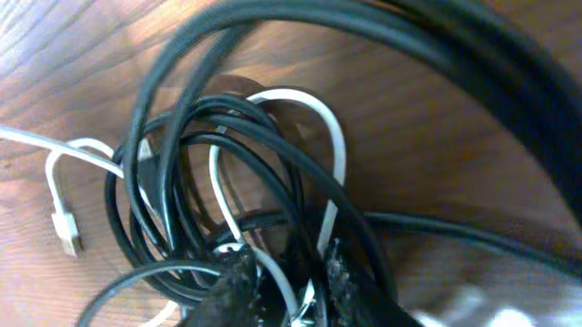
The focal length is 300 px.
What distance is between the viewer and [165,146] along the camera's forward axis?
0.338 ft

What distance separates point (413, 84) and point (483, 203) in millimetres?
34

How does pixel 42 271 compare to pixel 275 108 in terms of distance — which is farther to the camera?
pixel 42 271

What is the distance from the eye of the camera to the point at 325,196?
0.291ft

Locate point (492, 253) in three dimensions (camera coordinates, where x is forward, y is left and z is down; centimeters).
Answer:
(7.3, -5.1, 2.3)

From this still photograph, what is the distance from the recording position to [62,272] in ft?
0.670

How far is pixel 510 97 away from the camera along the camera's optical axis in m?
0.064

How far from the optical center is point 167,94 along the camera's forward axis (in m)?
0.113

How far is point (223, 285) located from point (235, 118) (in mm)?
48

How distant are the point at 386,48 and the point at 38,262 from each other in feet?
0.915

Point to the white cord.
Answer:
[336,144]

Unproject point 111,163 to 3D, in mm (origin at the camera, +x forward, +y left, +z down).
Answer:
(137, 82, 0)

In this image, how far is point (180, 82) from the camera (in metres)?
0.109

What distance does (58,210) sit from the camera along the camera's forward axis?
17.8 centimetres

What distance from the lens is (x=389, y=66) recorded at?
0.074 metres

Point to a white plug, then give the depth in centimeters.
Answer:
[66,231], 17.8 centimeters

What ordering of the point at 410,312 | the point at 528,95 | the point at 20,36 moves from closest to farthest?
the point at 528,95 → the point at 410,312 → the point at 20,36

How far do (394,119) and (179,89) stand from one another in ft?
0.255

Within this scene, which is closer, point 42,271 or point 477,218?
point 477,218
